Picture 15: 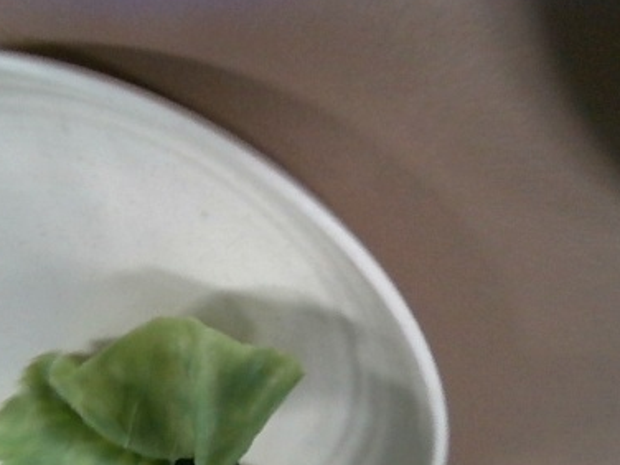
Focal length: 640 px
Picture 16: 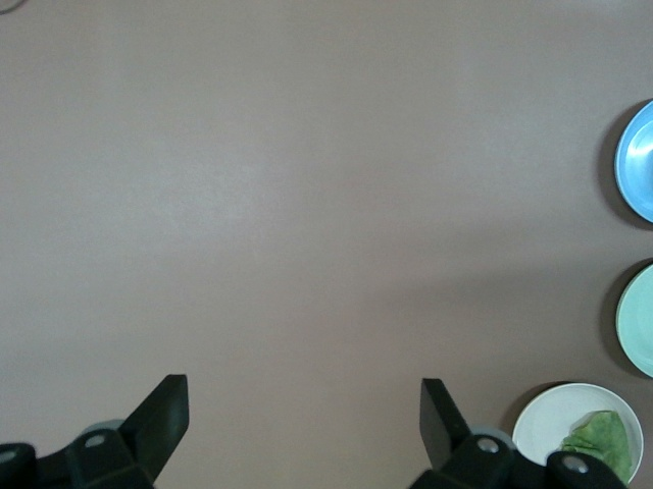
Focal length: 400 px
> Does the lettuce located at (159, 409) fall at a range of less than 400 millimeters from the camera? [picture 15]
yes
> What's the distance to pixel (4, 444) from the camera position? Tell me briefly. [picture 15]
Approximately 171 millimeters.
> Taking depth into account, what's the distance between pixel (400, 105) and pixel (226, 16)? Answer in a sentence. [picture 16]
My estimate is 284 millimeters.
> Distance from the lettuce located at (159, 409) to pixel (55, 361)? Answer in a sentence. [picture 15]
It comes to 36 millimeters.
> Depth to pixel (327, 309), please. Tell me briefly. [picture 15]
About 150 millimeters from the camera.
